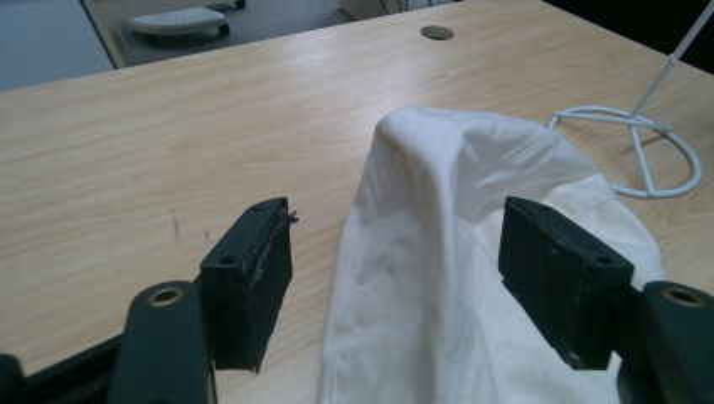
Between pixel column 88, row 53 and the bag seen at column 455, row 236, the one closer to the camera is the bag seen at column 455, row 236.
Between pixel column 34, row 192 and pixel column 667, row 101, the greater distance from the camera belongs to pixel column 667, row 101.
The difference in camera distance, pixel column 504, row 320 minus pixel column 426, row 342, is 2.8 centimeters.
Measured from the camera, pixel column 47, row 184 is 30.9 centimeters away.
